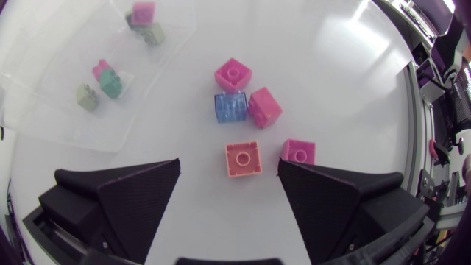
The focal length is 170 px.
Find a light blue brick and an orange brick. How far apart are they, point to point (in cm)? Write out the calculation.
Light blue brick: pixel (229, 107), depth ≈ 16.2 cm
Orange brick: pixel (242, 160), depth ≈ 15.6 cm
Difference across the image ≈ 5.2 cm
Depth difference = 16.2 - 15.6 = 0.6 cm
Total distance = √(difference across the image² + depth difference²) = √(5.2² + 0.6²) = 5.2 cm
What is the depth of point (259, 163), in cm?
15.0
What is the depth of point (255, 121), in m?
0.183
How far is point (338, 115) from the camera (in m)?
0.186
